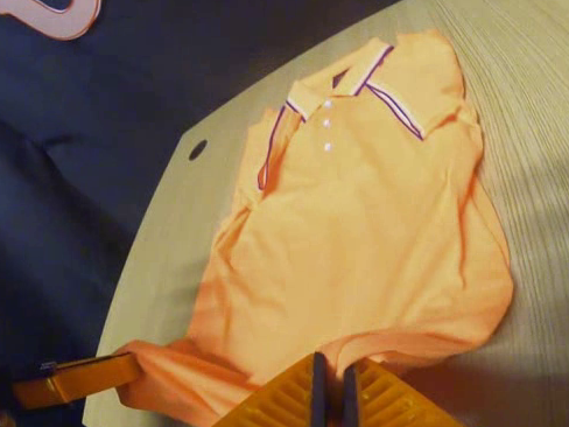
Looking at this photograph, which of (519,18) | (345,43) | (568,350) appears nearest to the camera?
(568,350)

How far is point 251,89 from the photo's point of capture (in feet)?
2.42

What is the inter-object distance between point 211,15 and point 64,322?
1.08 m

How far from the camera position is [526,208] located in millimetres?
205

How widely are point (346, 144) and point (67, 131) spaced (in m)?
0.77

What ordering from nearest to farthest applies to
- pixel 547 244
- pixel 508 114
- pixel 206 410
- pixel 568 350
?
pixel 568 350, pixel 547 244, pixel 206 410, pixel 508 114

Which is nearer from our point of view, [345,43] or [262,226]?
[262,226]

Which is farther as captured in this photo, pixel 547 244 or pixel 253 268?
pixel 253 268

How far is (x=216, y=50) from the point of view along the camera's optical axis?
2.182ft

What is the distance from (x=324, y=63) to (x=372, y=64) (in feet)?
0.50

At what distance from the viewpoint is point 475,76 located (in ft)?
1.01

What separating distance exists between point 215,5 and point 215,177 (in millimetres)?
352

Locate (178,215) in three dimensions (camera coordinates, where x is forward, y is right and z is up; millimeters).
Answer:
(587, -170, -4)

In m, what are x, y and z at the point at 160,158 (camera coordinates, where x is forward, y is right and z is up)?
(0.891, -0.312, 0.153)

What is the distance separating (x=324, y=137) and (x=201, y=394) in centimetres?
31.9

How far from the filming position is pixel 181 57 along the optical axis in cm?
68.4

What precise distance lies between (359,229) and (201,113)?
669mm

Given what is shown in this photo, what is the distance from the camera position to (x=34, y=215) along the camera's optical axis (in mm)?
844

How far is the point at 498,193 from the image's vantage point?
0.741 feet

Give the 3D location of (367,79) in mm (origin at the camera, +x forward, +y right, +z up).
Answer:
(417, 98, 183)

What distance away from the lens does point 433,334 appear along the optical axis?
17.4 centimetres

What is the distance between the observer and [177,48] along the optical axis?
66.2 centimetres

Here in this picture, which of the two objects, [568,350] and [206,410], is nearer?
[568,350]
